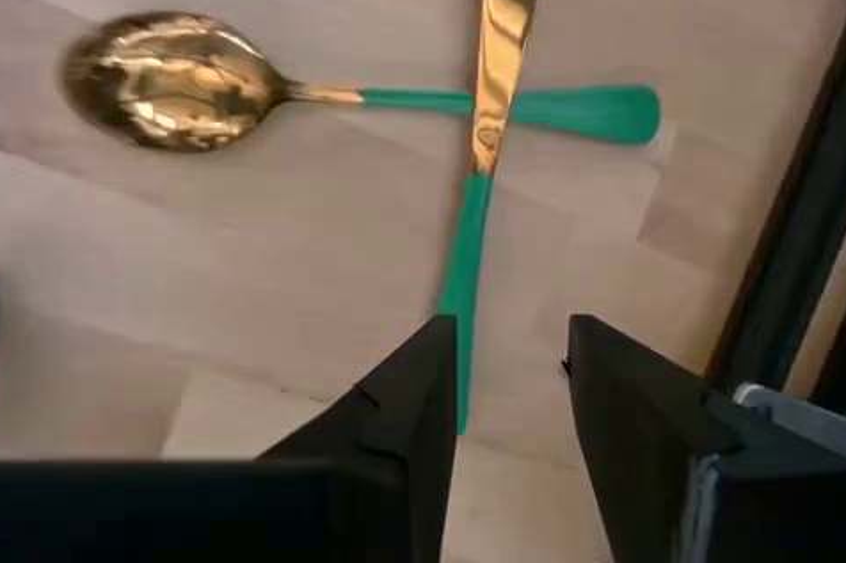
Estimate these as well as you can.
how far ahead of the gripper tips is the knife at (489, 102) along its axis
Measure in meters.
Approx. 0.116 meters.
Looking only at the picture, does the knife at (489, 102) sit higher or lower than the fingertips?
Higher.
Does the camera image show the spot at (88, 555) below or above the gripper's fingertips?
Below.
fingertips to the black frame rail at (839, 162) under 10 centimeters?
Nope.
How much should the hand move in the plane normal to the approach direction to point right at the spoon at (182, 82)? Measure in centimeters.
Left: 10.0 centimeters / up: 3.9 centimeters.
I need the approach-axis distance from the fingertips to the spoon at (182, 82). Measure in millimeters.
Approx. 92 millimeters.
